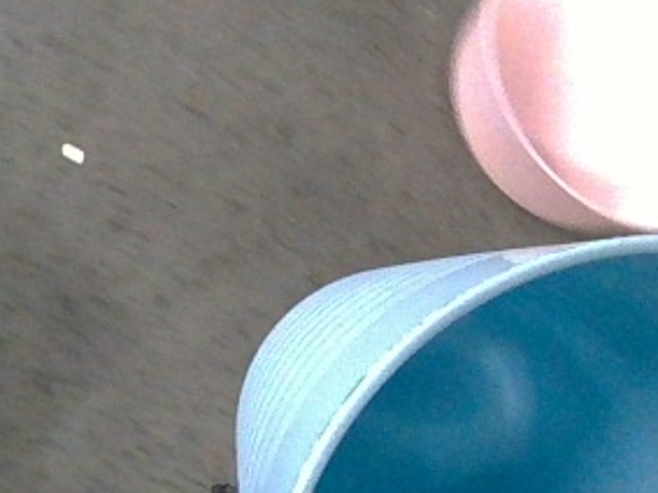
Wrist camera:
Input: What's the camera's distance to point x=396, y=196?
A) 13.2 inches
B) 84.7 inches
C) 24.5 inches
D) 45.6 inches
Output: A
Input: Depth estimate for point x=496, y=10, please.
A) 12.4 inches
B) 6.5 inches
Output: A
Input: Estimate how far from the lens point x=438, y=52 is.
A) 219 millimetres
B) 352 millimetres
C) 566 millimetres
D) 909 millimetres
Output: B
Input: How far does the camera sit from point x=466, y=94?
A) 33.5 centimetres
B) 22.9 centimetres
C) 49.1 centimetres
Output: A
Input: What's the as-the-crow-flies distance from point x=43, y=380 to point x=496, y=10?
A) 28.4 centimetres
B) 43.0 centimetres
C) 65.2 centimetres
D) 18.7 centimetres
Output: D
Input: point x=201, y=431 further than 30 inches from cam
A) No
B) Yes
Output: A
